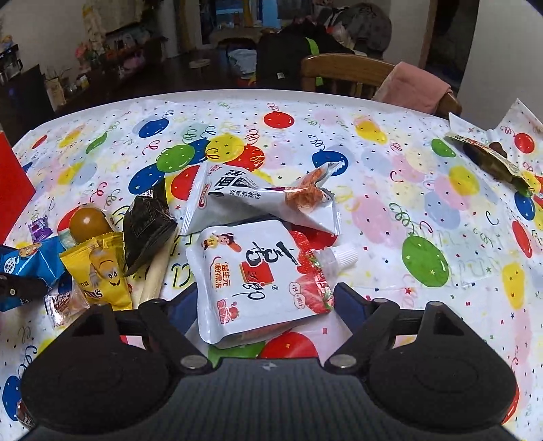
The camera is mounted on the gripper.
Q: Judging from the image, how far is the surface at (182, 104) from the surface at (375, 323)?
A: 405 mm
Q: what depth is the surface at (294, 48) at
A: 1321 mm
Q: How far away from the viewer does the surface at (182, 104) sit?
A: 360 mm
Q: distance camera the surface at (232, 24)
A: 3065 mm
